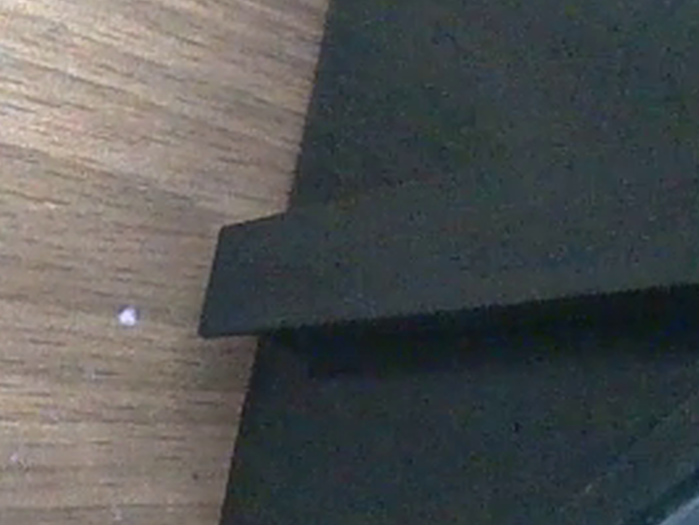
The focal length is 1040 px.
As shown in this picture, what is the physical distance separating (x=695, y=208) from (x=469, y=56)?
0.138 ft

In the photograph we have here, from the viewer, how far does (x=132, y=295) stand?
0.408 feet

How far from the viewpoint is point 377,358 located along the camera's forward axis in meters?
0.112

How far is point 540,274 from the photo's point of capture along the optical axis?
0.300ft

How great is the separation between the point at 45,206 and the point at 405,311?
4.4 centimetres

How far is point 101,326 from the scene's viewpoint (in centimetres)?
12.1

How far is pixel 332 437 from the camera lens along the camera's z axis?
11.4 centimetres

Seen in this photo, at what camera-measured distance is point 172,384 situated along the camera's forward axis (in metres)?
0.126

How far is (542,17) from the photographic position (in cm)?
10.8

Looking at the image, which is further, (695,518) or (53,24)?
(53,24)

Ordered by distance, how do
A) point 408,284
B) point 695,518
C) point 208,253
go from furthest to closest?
point 208,253
point 408,284
point 695,518

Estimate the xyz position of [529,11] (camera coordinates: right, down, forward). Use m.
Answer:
(0.019, -0.025, 0.111)

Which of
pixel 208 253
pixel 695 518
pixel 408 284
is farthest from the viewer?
pixel 208 253

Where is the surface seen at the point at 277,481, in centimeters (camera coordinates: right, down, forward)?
(-0.9, 2.6, 12.0)

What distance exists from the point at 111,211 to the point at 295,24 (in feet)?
0.131

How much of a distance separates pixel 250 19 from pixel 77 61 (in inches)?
1.06

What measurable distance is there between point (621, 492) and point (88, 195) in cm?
7.3

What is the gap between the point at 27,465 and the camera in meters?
0.113

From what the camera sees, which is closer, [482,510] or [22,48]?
[482,510]

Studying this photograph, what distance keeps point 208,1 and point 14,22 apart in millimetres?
27

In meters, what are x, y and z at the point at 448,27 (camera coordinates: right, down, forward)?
(0.011, -0.026, 0.122)

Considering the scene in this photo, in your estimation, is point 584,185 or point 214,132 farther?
point 214,132

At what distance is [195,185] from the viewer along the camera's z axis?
0.132m
